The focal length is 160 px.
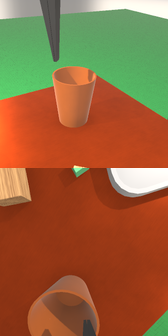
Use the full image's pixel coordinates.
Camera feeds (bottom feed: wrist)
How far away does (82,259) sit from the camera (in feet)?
0.953

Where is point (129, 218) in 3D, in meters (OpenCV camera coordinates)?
(0.074, -0.055, 0.280)

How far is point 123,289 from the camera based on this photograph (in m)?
0.297

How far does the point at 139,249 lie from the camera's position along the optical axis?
28.7 cm

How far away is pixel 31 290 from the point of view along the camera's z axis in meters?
0.300

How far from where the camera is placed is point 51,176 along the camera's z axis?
10.73 inches

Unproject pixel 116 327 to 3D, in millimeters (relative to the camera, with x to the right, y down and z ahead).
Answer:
(61, 143, 307)

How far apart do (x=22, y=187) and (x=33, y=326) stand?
0.199 metres

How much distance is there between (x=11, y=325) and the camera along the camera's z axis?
311mm

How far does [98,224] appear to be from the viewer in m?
0.282

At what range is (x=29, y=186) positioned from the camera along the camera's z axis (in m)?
0.275

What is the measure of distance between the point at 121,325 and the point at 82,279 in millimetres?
116
